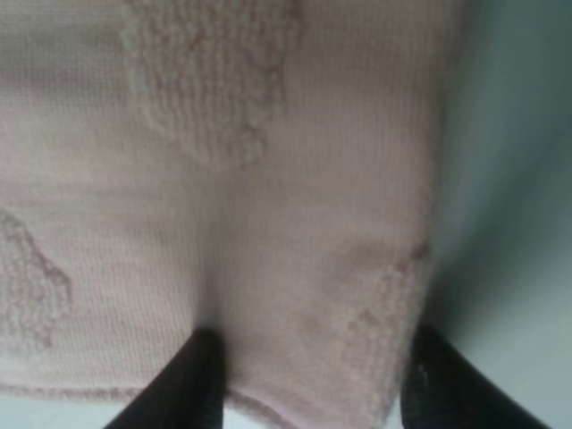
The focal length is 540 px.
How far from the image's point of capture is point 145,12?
3.59 inches

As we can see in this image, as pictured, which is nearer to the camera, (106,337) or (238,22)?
(238,22)

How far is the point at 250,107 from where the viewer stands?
0.096m

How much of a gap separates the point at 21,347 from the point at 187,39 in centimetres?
7.9

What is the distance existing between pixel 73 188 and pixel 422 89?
0.224ft

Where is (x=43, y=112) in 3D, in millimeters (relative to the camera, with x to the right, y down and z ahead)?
(-44, -18, 100)

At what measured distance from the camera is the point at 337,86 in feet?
0.304

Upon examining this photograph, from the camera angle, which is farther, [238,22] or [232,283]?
[232,283]

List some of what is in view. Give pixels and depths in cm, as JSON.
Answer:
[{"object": "pink towel", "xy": [269, 179], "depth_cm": 10.2}]

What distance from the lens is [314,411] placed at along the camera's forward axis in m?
0.122

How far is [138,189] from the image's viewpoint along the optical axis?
106mm

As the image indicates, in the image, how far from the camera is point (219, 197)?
10.4 centimetres

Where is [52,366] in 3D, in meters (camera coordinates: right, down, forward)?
(-0.053, 0.035, 0.125)

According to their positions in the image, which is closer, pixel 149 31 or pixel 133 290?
pixel 149 31

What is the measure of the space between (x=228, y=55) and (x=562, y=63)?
0.055m

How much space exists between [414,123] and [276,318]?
0.163 ft

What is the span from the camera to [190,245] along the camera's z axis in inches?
4.30

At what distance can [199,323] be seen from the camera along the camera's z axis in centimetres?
11.6
